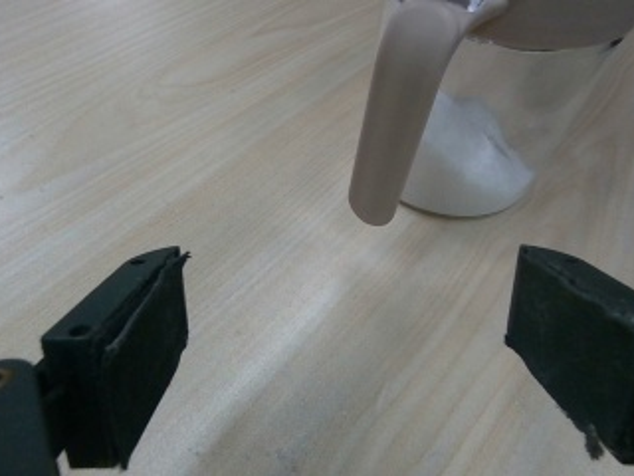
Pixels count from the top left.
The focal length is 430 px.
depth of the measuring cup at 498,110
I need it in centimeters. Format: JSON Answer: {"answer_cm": 14.4}
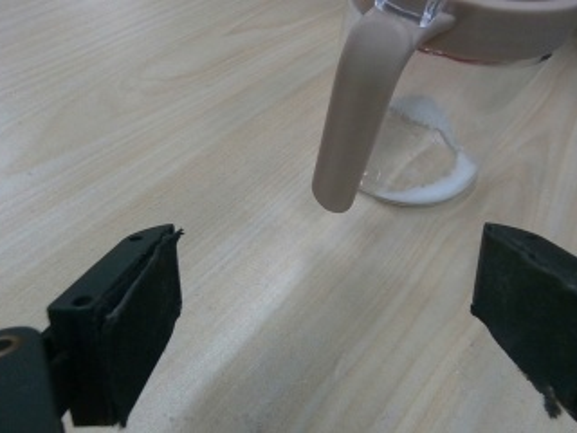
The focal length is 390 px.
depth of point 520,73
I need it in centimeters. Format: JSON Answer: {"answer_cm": 12.8}
